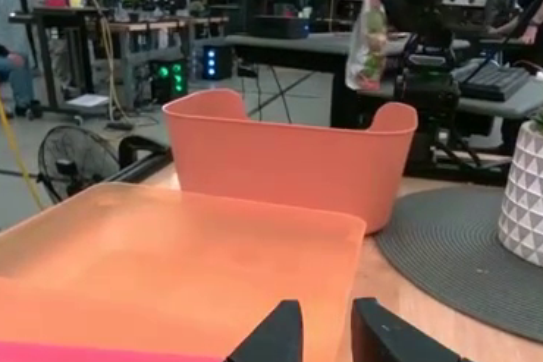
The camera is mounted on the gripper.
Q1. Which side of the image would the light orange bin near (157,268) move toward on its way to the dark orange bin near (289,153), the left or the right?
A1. right

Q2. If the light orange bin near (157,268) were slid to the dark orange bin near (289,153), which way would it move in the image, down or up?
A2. up

